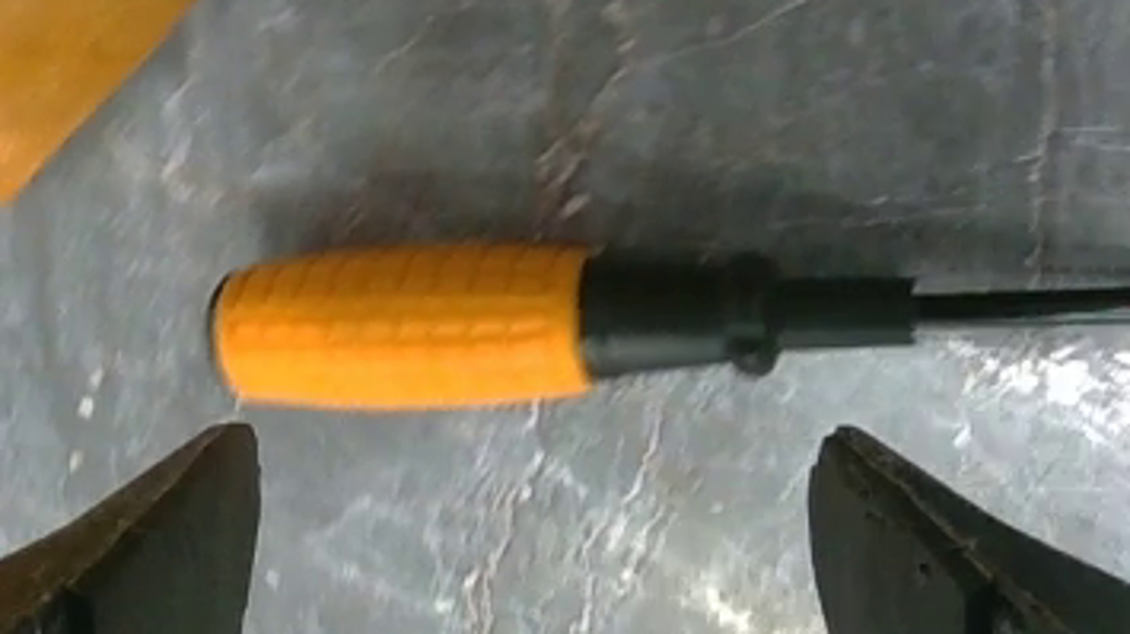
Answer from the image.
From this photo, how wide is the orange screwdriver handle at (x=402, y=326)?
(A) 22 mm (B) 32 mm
(A) 22 mm
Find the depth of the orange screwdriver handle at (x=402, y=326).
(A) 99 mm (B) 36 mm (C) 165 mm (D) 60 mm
(C) 165 mm
